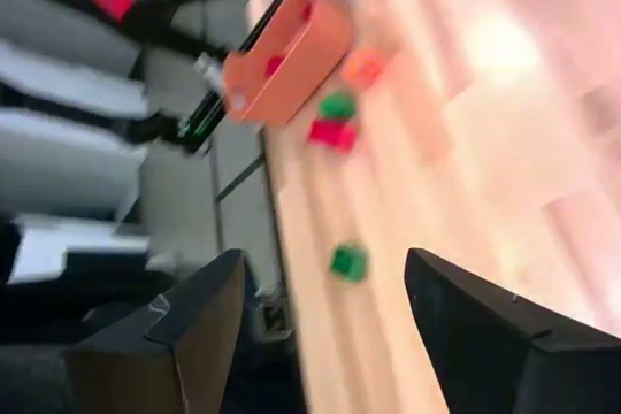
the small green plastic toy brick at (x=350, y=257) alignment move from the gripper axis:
Right 2 in, down 6 in.
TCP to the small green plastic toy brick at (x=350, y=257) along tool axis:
10 in.
